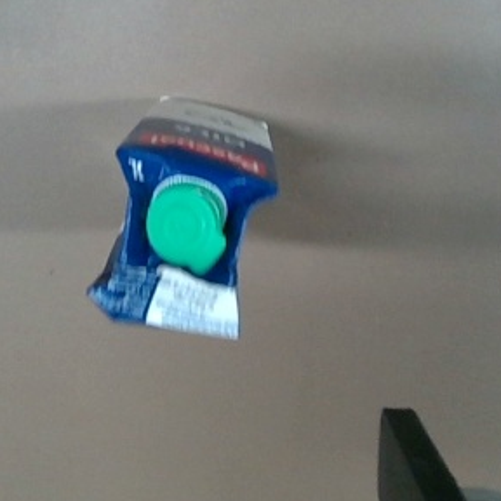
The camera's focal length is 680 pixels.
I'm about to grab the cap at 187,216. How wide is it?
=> 3.2 centimeters.
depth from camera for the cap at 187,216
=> 26.9 centimeters.
